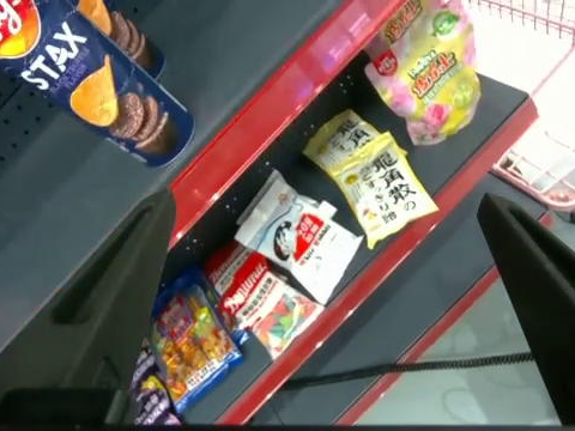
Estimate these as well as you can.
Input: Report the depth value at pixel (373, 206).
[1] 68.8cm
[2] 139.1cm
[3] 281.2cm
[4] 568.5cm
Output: 1
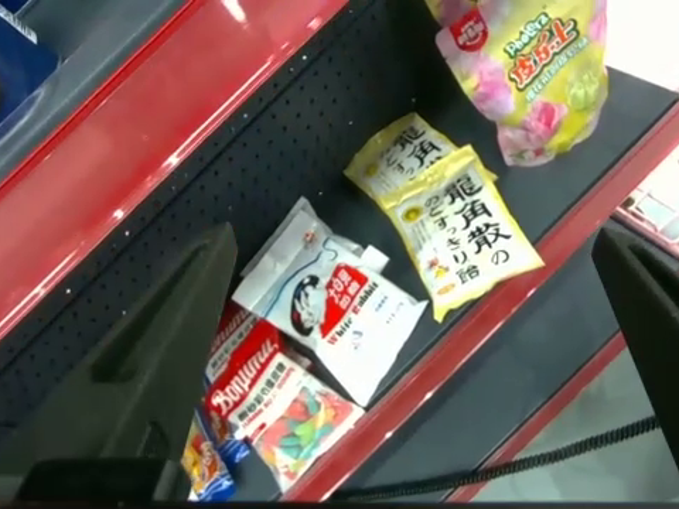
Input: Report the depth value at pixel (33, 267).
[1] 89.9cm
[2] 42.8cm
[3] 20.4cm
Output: 3
